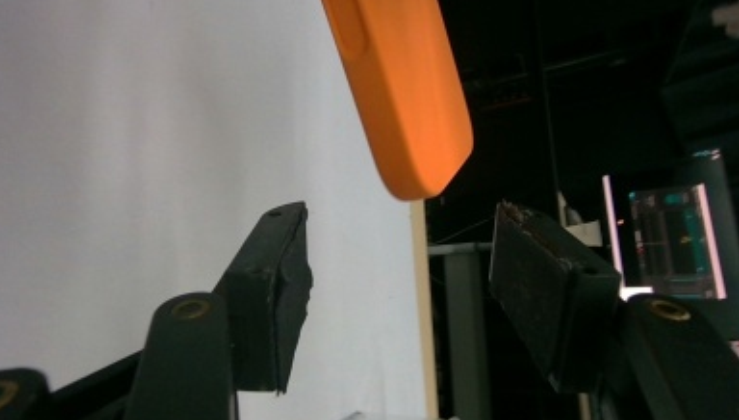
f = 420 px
Question: Find which of the spot at pixel <620, 328> and the spot at pixel <447, 220> lies farther from the camera.
Answer: spot at pixel <447, 220>

Question: is the spot at pixel <16, 303> more distant from the lens than the spot at pixel <649, 187>
Answer: no

Question: Give me the range from the camera to the spot at pixel <547, 419>. I need it in meters.
Answer: 1.62

Question: quick check: the spot at pixel <451, 386> or the spot at pixel <401, 405> closer to cam?
Answer: spot at pixel <401, 405>

Question: How far do you reckon the spot at pixel <649, 187> is from the spot at pixel <401, 405>, in meters?
Answer: 1.48

Question: Judging from the image, how far is the spot at pixel <451, 386> from the spot at pixel <447, 220>, in meters?
Answer: 0.73

Question: Taking depth into account, what's the distance between the spot at pixel <620, 328> and the spot at pixel <547, 419>, in meters?
Answer: 1.85

